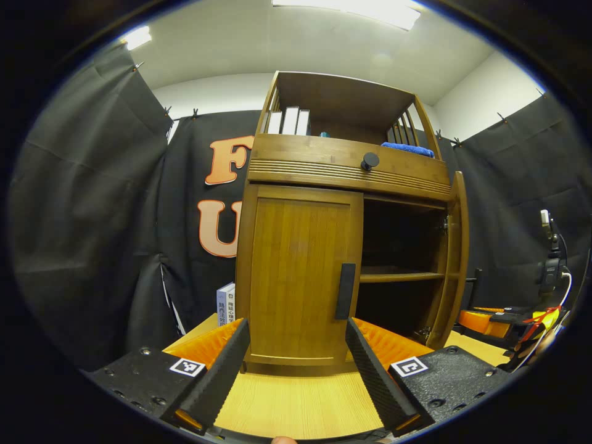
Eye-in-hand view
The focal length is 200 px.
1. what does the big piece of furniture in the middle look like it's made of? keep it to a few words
brown wood
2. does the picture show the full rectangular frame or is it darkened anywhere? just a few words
dark, rounded corners from the fisheye lens
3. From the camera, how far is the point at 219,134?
Approx. 1002 millimeters
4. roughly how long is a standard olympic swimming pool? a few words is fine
about 50 meters
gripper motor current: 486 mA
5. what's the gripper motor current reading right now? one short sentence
the gripper motor current is 486 mA.
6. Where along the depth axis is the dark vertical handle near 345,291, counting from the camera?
Approx. 386 millimeters
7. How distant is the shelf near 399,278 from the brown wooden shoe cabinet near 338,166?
Approx. 351 millimeters
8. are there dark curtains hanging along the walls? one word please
yes
